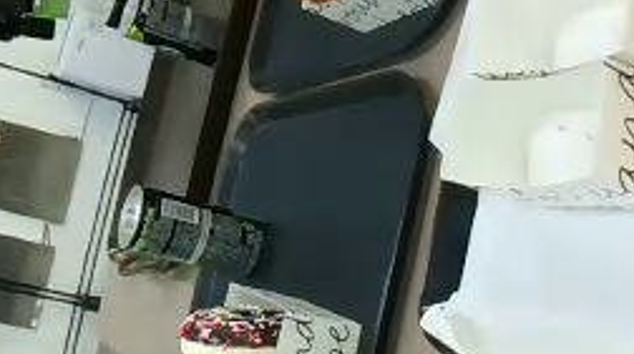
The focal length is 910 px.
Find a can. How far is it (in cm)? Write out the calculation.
Pixel: (162, 227)
Edges: (120, 218), (263, 245)
Span in the image = sqrt((263 - 120)**2 + (245 - 218)**2) = 146 px
True span ~ 11.9 cm
Distance from the camera = focal length * true span / span in the image = 910 * 11.9 / 146 = 74.2 cm
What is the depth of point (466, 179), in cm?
44.8
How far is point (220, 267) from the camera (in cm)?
75.9
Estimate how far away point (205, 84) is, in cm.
99.7
